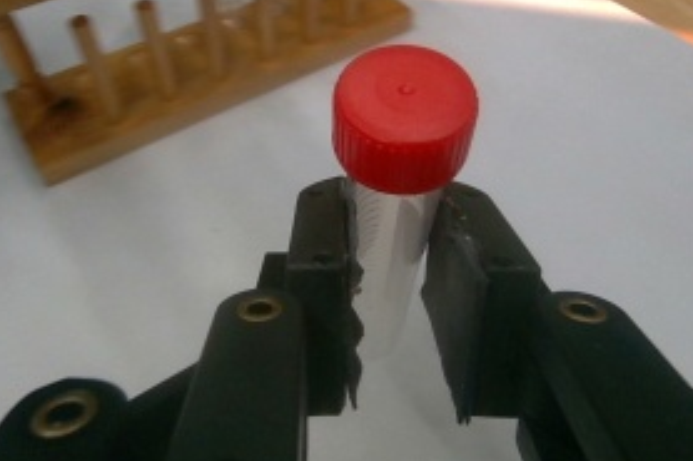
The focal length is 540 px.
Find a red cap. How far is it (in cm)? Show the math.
Pixel: (405, 93)
Edges: (406, 46), (406, 193)
Size in the image = 193 - 46 = 147 px
Actual size ≈ 1.9 cm
Depth = focal length * actual size / size in the image = 540 * 1.9 / 147 = 7.0 cm
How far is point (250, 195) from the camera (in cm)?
27.3
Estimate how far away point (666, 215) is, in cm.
26.7
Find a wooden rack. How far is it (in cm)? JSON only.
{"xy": [100, 108], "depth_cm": 28.8}
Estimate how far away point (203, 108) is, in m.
0.298
